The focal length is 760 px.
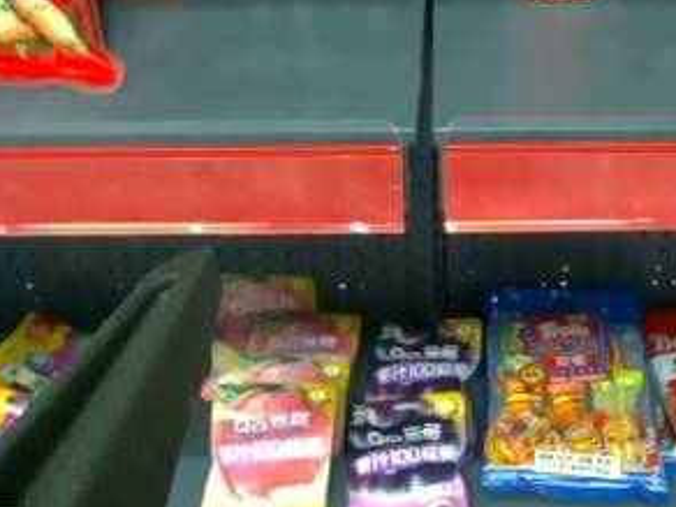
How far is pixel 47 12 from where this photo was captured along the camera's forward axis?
0.398 m

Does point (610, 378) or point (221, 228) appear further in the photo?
point (610, 378)

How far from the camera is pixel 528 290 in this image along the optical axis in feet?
2.450

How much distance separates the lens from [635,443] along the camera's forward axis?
0.615m

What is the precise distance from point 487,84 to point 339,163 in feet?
0.280

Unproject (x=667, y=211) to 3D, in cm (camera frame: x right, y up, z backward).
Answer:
(14.7, 1.9, -32.4)

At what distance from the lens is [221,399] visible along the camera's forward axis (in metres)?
0.705

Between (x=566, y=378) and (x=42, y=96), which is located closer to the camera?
(x=42, y=96)

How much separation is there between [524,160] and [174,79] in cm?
17.9

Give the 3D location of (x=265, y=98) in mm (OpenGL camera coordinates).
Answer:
(-32, 72, -372)

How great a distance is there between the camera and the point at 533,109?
340 millimetres

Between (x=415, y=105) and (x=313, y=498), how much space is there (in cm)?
39.5

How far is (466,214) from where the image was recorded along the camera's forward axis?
1.105 ft

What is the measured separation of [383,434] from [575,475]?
0.174 metres

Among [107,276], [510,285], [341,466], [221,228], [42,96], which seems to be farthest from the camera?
[107,276]

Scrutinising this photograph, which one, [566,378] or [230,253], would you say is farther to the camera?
[230,253]

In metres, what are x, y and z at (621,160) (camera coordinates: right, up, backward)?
(0.124, 0.041, -0.320)

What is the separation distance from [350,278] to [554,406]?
0.254 meters

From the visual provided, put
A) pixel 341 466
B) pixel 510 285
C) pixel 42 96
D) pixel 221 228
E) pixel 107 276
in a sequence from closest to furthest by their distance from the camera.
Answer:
pixel 221 228 < pixel 42 96 < pixel 341 466 < pixel 510 285 < pixel 107 276

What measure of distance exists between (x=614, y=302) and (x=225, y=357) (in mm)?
388

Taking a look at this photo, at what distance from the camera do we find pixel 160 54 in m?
0.423

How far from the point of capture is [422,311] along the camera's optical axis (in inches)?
31.28

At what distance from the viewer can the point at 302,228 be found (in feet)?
1.154
